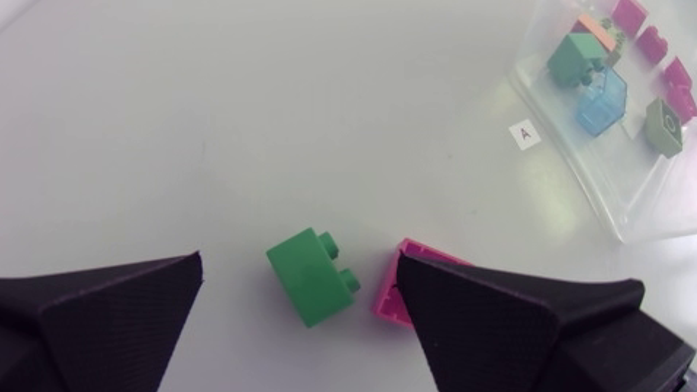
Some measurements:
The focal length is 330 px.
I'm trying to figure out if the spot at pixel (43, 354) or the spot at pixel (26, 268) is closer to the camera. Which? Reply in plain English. Between the spot at pixel (43, 354) and the spot at pixel (26, 268), the one more in the foreground is the spot at pixel (43, 354).
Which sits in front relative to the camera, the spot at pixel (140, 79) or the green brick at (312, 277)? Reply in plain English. In the depth comparison of the spot at pixel (140, 79) and the green brick at (312, 277), the closer one is the green brick at (312, 277).
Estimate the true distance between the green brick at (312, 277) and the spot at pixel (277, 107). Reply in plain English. The vector from the green brick at (312, 277) to the spot at pixel (277, 107) has a length of 0.093 meters.
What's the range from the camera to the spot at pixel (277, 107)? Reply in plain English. The depth of the spot at pixel (277, 107) is 0.165 meters.
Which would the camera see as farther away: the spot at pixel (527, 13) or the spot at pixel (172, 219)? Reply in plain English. Comparing the spot at pixel (527, 13) with the spot at pixel (172, 219), the object at greater depth is the spot at pixel (527, 13).
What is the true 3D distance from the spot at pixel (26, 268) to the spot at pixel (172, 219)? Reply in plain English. Straight-line distance, the spot at pixel (26, 268) to the spot at pixel (172, 219): 0.119 meters.
